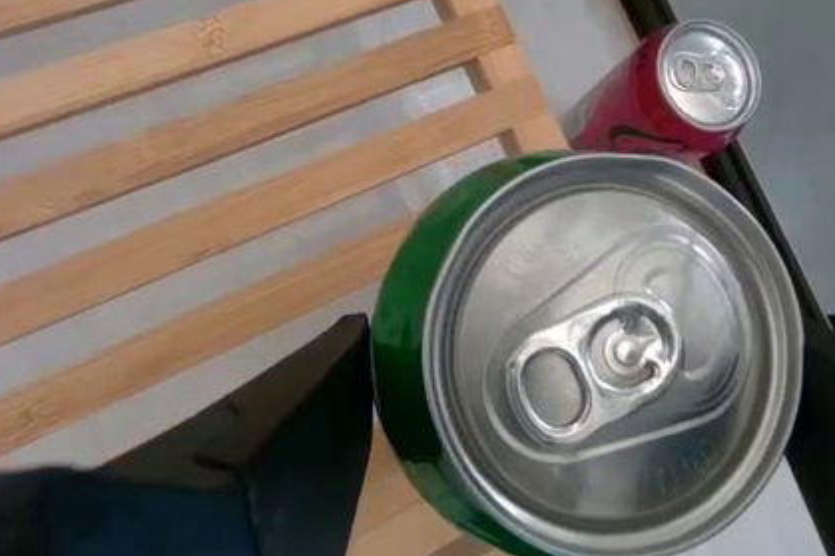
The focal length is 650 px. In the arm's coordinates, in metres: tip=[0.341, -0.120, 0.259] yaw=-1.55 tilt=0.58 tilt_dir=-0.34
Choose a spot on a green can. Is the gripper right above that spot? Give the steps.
Green can: pixel (598, 369)
Where the gripper would land: (577, 359)
Gap right in the picture ≈ -0.004 m
Gap up in the picture ≈ -0.002 m
Picture right, in the arm's axes = (cos(yaw), sin(yaw)) = (cos(-1.55), sin(-1.55)) = (0.021, -1.000)
Picture up, in the arm's axes = (-sin(yaw), cos(yaw)) = (1.000, 0.021)
Move = gap right × picture right + gap up × picture up = -0.004 × (0.021, -1.000) + (-0.002) × (1.000, 0.021) = (-0.002, 0.004) m
New position = tip + move = (0.341, -0.120) + (-0.002, 0.004) = (0.339, -0.116) m
Length of the move = √((-0.002)² + 0.004²) = 0.004 m
Lined up (within 0.02 m)? 0.004 < 0.02, so yes
